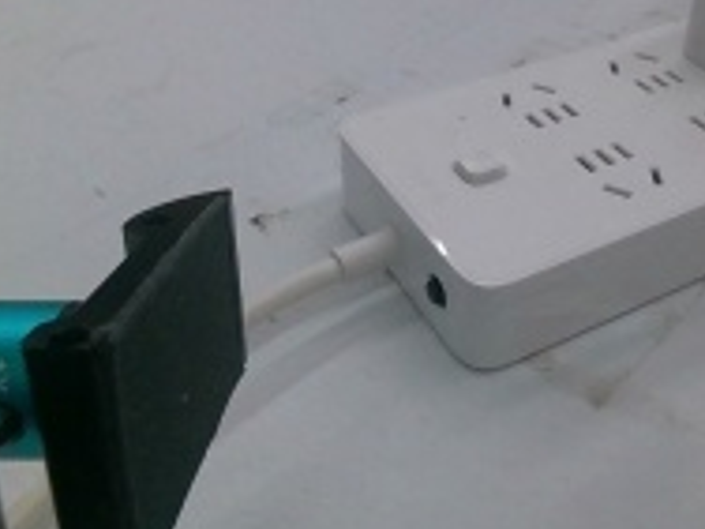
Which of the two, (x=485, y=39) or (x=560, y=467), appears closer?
(x=560, y=467)

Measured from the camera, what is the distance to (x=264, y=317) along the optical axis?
0.695ft

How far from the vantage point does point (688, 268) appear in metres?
0.22

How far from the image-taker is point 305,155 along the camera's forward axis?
288 millimetres

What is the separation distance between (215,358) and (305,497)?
0.313 feet

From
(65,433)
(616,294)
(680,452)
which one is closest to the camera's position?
(65,433)

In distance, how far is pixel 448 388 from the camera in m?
0.20

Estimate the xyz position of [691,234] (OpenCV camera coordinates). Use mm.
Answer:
(91, -8, 210)

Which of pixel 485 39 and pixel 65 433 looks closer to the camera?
pixel 65 433

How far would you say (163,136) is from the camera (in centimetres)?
30.3

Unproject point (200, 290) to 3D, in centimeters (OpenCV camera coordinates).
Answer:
(-1.7, 0.3, 9.6)

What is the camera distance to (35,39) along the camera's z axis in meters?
0.37

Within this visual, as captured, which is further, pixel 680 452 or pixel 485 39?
pixel 485 39

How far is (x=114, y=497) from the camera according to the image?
0.255ft

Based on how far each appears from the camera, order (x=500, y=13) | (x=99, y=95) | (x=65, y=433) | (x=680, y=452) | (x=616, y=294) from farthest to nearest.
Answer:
1. (x=500, y=13)
2. (x=99, y=95)
3. (x=616, y=294)
4. (x=680, y=452)
5. (x=65, y=433)

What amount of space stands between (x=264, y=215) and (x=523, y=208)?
9.1 cm

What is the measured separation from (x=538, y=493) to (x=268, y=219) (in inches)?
4.91

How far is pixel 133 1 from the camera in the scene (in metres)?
0.40

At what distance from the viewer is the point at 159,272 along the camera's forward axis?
0.09 metres

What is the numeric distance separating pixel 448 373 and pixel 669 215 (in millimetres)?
70

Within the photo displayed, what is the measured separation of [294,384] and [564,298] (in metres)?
0.07

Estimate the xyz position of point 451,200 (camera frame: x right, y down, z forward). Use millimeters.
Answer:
(27, -17, 214)

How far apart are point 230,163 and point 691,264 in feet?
0.52
